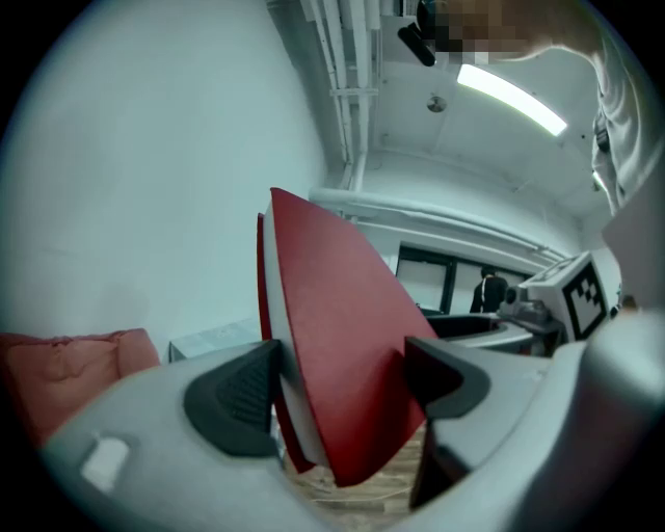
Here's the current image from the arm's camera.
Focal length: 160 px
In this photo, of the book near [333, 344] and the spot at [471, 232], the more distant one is the spot at [471, 232].
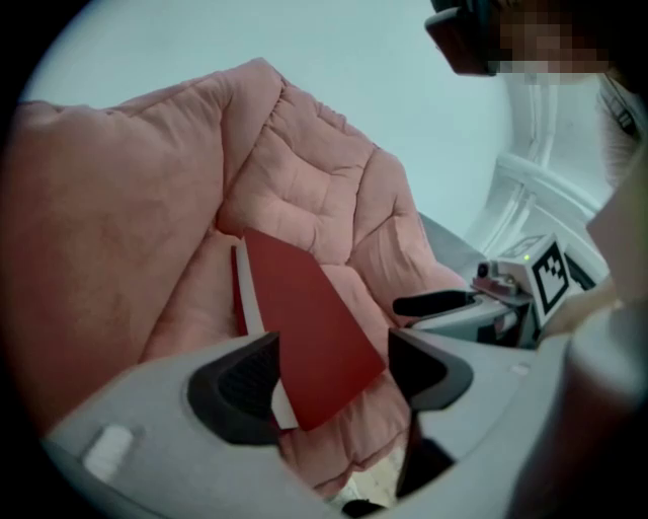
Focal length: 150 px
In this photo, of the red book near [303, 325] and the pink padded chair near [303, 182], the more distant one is the pink padded chair.
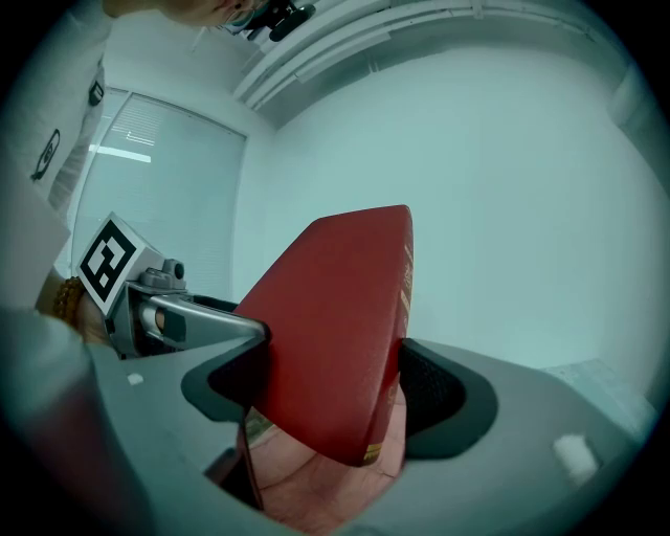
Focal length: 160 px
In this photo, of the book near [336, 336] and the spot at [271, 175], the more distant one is the spot at [271, 175].
